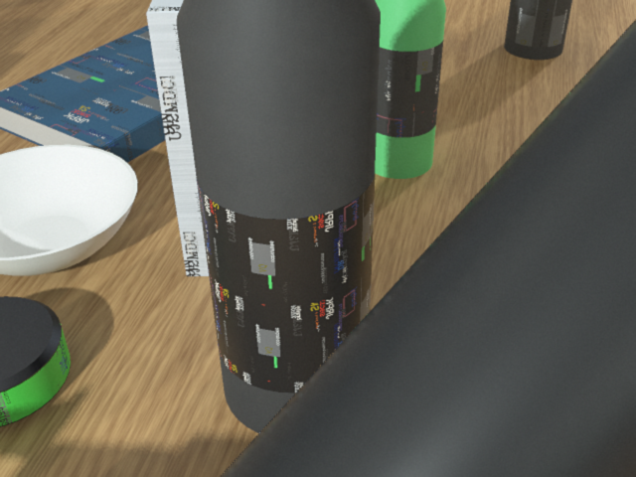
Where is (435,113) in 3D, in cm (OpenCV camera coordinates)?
(9.7, -10.3, 63.6)

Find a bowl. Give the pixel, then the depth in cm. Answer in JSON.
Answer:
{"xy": [60, 206], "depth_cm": 61.8}

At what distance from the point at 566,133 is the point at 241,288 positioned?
0.245 metres

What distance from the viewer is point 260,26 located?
0.295 m

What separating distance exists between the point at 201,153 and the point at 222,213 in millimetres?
29

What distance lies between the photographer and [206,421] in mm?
449

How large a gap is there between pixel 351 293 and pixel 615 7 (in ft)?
2.445

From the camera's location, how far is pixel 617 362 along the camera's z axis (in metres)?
0.129

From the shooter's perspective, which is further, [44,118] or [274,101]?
[44,118]

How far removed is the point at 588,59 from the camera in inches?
33.10

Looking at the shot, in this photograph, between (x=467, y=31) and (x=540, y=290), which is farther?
(x=467, y=31)

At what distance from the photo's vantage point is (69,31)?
924 millimetres

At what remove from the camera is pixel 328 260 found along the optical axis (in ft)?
1.196

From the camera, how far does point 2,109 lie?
716 millimetres

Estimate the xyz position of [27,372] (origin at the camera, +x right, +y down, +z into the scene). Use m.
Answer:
(-0.165, 0.076, 0.437)

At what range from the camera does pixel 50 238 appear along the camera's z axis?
1.923 ft

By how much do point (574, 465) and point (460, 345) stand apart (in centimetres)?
2.7
